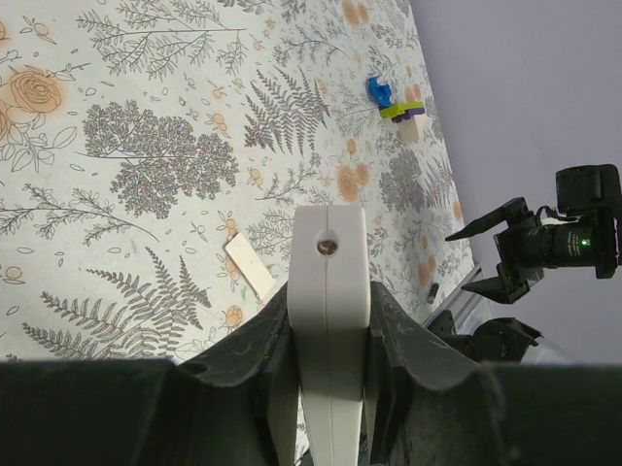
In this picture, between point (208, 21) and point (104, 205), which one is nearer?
point (104, 205)

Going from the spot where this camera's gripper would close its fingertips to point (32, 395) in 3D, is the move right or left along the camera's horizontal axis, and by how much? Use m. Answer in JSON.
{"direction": "left", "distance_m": 0.031}

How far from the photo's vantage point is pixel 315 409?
13.3 cm

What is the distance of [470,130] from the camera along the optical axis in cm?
79.3

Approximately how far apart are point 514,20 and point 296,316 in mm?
801

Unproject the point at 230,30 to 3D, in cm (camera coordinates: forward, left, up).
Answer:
(41.3, 7.7, 19.7)

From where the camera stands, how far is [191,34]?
0.377m

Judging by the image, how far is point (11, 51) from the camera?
27.0cm

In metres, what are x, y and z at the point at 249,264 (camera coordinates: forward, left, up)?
(0.384, 0.055, -0.029)

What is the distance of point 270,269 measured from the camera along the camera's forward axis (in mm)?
405

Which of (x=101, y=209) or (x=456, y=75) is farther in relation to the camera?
(x=456, y=75)

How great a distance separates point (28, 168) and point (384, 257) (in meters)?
0.411

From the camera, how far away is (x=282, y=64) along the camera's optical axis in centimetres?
46.5

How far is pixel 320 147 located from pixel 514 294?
33.5 centimetres

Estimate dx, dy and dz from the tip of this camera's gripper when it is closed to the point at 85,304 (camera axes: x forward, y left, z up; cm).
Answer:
(12.9, 15.4, -2.6)

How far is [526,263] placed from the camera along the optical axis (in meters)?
0.540

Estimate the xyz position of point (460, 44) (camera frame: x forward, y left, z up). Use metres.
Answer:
(0.766, -0.281, 0.356)

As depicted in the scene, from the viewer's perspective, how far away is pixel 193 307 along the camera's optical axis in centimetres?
33.7

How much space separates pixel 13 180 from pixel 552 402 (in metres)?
0.304

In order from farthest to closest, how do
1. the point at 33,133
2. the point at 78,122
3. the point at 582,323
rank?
the point at 582,323
the point at 78,122
the point at 33,133

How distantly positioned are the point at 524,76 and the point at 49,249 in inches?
29.86

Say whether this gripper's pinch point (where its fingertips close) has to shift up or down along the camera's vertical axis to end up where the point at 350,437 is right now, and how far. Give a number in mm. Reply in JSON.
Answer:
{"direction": "down", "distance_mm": 53}

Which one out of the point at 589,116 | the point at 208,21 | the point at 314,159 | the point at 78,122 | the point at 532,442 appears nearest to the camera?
the point at 532,442

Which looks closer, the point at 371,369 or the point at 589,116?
the point at 371,369

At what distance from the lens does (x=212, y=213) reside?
364 mm

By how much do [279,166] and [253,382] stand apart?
384 millimetres

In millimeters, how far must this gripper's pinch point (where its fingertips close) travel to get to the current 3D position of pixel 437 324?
551
